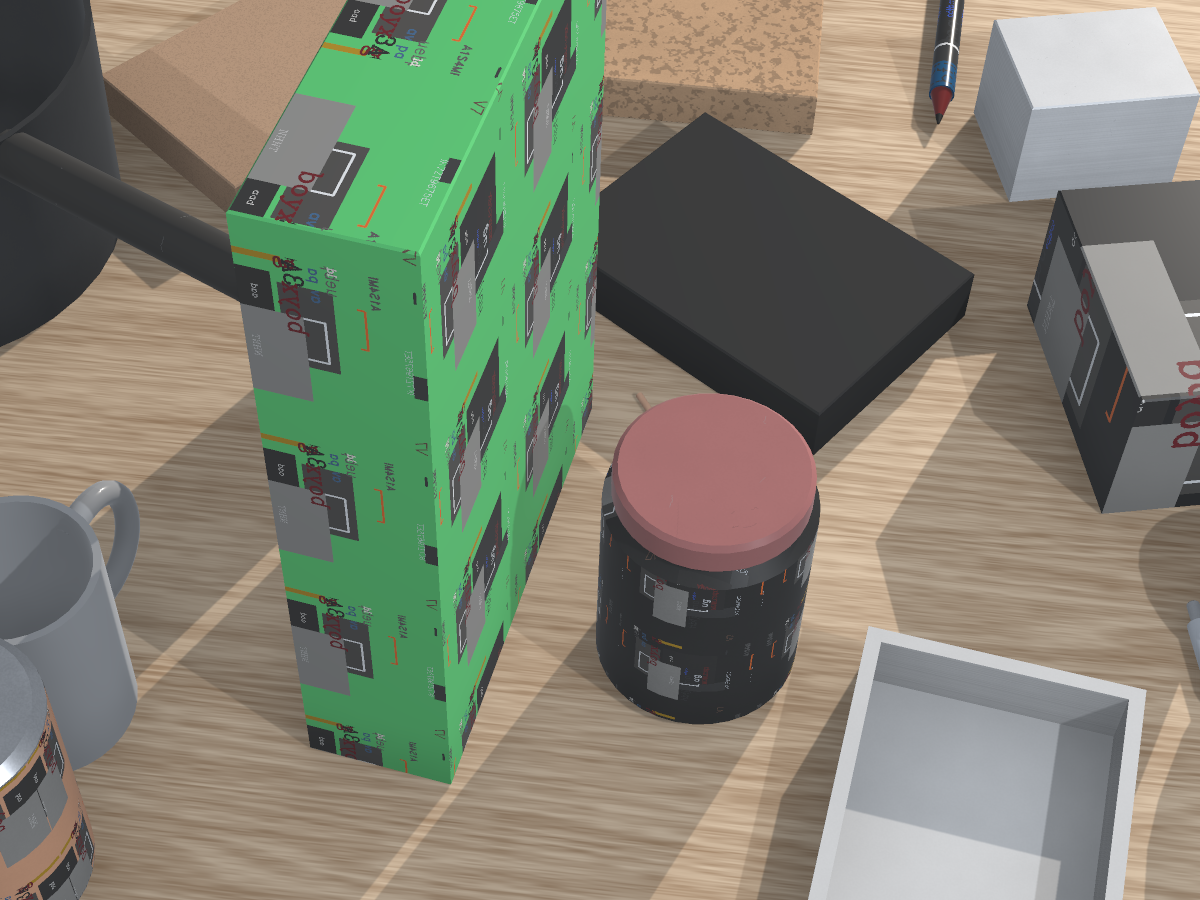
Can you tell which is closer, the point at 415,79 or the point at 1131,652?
the point at 415,79

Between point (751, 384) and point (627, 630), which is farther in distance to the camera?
point (751, 384)

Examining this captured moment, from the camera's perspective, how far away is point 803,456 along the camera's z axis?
0.770 metres

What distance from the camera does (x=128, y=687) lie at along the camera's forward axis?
32.15 inches

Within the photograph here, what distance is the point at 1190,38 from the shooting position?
1114 millimetres

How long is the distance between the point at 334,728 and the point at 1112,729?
310mm

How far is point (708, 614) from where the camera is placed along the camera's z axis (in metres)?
0.767

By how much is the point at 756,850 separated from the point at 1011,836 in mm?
99

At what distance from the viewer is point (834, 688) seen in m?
0.846

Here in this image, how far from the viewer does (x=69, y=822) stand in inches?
29.32

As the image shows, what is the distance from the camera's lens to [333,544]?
707 millimetres

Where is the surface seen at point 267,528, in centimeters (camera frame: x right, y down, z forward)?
(-14.3, 3.4, 89.0)

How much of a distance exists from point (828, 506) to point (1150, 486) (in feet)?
0.456

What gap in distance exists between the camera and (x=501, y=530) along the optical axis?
2.604 ft

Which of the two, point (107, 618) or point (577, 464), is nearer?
point (107, 618)

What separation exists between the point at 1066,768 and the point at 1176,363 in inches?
6.94

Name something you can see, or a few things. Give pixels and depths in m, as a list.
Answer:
- box (714, 61): 1.053 m

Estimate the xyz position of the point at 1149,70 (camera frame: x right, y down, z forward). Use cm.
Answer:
(26.6, -18.4, 100.2)
